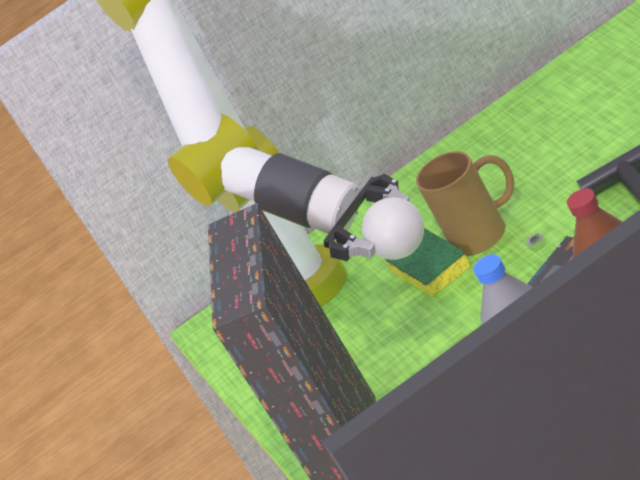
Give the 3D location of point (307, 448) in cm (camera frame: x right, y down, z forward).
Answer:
(-1.3, 21.7, 231.7)

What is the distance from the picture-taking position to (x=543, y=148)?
2.747 metres

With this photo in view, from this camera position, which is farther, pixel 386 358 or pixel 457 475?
pixel 386 358

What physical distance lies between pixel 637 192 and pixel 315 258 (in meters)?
0.406

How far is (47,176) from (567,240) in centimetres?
290.1

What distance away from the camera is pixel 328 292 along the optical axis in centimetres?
269.6

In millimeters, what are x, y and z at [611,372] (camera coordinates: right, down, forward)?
(235, 107, 1794)

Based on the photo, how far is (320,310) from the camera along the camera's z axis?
2437mm

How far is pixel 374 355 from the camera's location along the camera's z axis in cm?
258.2

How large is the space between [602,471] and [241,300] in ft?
1.732

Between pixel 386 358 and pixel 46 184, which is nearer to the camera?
pixel 386 358

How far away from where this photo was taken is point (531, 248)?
8.511 feet

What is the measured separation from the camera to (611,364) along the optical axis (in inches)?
70.50

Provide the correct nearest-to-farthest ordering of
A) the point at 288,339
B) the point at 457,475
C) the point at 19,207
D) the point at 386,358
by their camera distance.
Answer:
the point at 457,475
the point at 288,339
the point at 386,358
the point at 19,207

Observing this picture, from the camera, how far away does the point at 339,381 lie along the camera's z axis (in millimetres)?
2381

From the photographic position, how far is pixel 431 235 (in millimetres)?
2668

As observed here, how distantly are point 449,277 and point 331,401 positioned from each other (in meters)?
0.362
